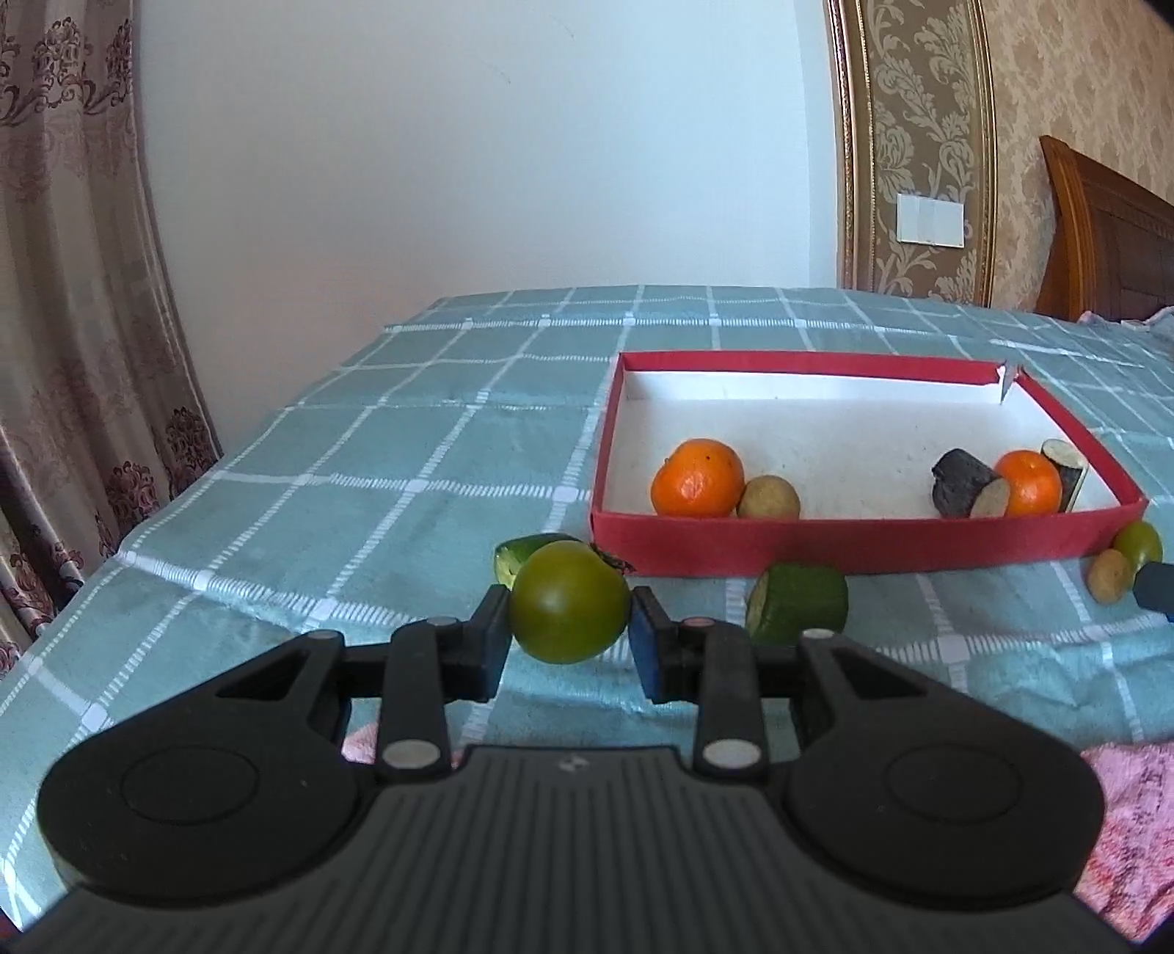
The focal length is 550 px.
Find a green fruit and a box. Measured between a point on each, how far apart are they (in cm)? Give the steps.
Green fruit: at (569, 601), depth ~ 13.5 cm
Box: at (858, 428), depth ~ 32.0 cm
Offset in the image plane ~ 19.4 cm
Depth offset = 32.0 - 13.5 = 18.5 cm
Distance = sqrt(offset in the image plane**2 + depth offset**2) = sqrt(19.4**2 + 18.5**2) = 26.8 cm
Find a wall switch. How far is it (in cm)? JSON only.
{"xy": [923, 220], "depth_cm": 77.2}
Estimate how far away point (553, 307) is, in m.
0.641
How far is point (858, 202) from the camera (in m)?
0.748
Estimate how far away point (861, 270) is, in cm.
81.1
